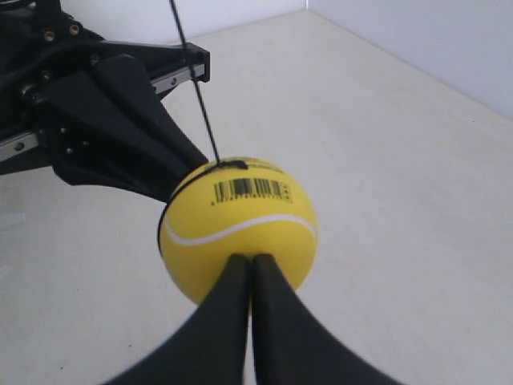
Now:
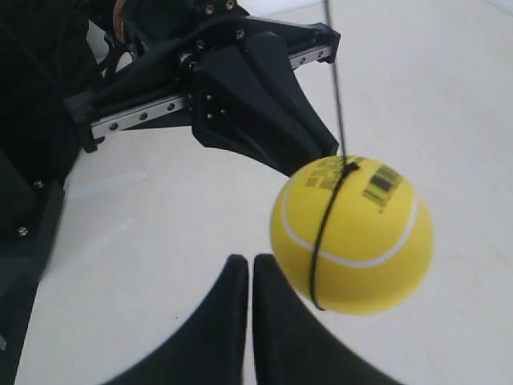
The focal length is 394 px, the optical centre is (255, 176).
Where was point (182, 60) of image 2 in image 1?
[23, 93]
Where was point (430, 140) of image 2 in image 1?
[309, 155]
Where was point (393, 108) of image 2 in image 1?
[277, 128]
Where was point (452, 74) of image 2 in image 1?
[325, 95]
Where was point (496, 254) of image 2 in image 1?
[368, 253]
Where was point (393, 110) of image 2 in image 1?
[276, 129]
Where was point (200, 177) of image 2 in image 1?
[86, 211]
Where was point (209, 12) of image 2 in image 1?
[50, 39]
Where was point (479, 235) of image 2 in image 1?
[354, 237]
